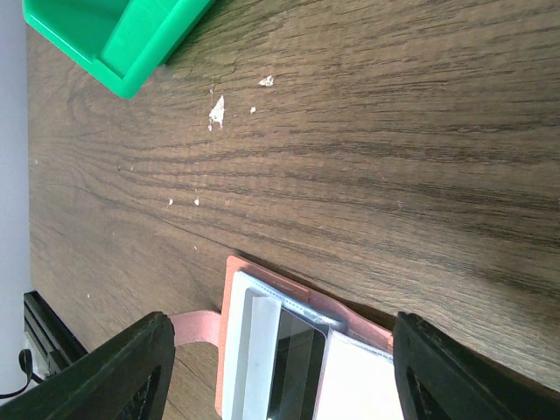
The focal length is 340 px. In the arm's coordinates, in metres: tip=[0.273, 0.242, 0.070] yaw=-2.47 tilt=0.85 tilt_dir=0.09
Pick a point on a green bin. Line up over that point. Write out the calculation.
Green bin: at (119, 39)
Where the gripper would land: (381, 294)
Offset right in the image ~ -0.130 m
Offset up in the image ~ 0.127 m
Image right, in the arm's axes = (cos(yaw), sin(yaw)) = (cos(-2.47), sin(-2.47)) = (-0.783, -0.622)
Image up, in the arm's axes = (-sin(yaw), cos(yaw)) = (0.622, -0.783)
Move = offset right * image right + offset up * image up = -0.130 * (-0.783, -0.622) + 0.127 * (0.622, -0.783) = (0.181, -0.019) m
Target = tip + move = (0.273, 0.242) + (0.181, -0.019) = (0.454, 0.223) m
Distance to move = sqrt(0.181**2 + (-0.019)**2) = 0.182 m
Already lined up (within 0.02 m)? 0.182 >= 0.02, so no
